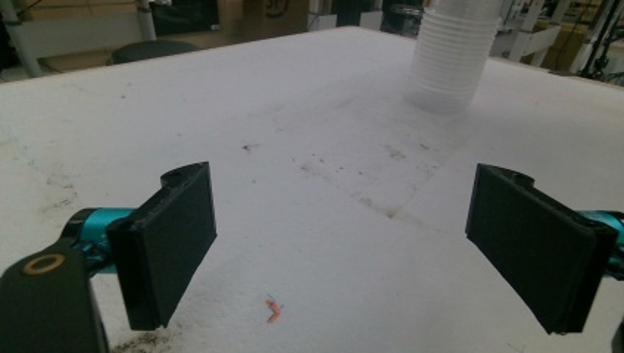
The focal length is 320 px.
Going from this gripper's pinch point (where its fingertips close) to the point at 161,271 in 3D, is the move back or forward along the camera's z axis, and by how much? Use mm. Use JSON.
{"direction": "back", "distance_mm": 43}

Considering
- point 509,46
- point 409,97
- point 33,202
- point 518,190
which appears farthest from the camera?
point 509,46

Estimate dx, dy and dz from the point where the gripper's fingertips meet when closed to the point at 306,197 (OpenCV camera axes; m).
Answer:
(-0.013, 0.006, 0.090)

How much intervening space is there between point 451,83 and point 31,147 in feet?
1.152

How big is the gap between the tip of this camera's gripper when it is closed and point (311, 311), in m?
0.059

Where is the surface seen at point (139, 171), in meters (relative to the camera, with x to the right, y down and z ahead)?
(-0.115, -0.004, 0.212)

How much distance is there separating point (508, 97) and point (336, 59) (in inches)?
9.09

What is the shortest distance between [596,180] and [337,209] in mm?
214

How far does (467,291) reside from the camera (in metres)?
0.154

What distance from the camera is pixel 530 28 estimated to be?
2.283 meters

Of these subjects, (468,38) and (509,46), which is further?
(509,46)

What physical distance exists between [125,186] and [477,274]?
210 millimetres

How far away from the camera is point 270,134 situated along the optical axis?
0.267m

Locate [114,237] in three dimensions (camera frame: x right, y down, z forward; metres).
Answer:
(-0.040, 0.012, 0.064)

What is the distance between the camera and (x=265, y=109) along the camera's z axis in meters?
0.305

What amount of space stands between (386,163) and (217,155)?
4.99 inches

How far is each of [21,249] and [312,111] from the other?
234 mm

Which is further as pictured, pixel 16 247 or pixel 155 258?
pixel 16 247

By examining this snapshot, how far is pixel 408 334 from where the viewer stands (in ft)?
0.442

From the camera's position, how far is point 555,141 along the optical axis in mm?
298

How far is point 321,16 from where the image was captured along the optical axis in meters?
2.029

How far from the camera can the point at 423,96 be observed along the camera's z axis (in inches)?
12.87

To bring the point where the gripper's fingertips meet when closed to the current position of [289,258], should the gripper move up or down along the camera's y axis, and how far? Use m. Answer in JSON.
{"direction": "down", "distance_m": 0.034}

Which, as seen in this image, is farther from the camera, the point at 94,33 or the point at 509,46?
the point at 509,46

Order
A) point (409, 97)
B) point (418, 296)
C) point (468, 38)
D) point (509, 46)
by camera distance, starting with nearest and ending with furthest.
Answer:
point (418, 296) < point (468, 38) < point (409, 97) < point (509, 46)

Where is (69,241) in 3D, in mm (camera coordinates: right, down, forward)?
(-55, 15, 71)

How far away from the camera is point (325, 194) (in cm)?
20.7
